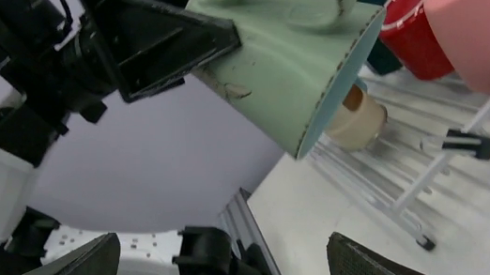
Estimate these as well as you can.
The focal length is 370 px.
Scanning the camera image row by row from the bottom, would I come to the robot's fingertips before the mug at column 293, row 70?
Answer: yes
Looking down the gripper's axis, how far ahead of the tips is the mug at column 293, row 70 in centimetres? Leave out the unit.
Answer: 9.5
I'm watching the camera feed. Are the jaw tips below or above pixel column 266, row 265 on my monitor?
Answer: above
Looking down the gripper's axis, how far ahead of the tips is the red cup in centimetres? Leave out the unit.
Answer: 30.0
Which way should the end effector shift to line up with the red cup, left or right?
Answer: right
